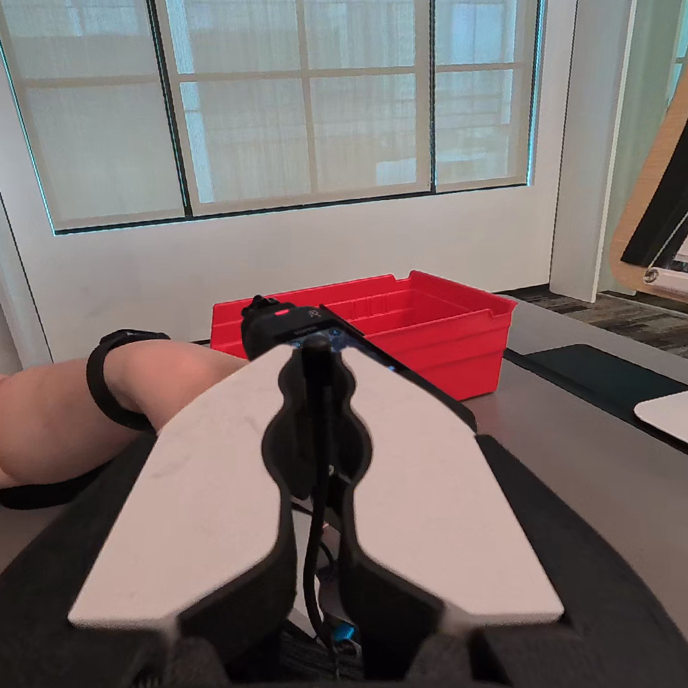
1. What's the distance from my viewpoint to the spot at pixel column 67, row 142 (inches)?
Roughly 100.6 in.
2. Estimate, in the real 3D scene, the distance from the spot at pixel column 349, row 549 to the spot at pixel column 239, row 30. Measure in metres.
Roughly 3.154 m.
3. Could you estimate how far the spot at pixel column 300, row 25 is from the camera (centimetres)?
Roughly 279.1 cm.
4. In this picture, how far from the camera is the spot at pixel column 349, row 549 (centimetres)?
Roughly 7.2 cm.
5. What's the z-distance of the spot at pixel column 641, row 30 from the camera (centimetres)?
Roughly 315.6 cm.
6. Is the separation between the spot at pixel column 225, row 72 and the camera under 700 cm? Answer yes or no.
Yes.
